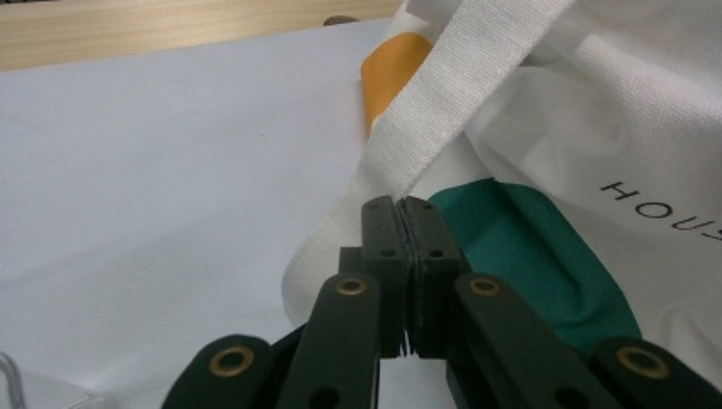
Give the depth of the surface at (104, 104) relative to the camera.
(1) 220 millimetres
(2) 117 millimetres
(1)

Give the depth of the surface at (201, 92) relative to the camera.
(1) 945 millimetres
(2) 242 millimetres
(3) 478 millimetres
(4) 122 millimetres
(2)

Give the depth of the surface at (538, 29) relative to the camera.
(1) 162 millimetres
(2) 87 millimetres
(2)

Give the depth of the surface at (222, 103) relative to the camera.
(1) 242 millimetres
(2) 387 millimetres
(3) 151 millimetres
(1)

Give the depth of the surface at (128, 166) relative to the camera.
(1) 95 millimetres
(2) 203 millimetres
(2)

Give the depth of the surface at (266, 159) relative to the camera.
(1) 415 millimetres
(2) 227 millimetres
(2)

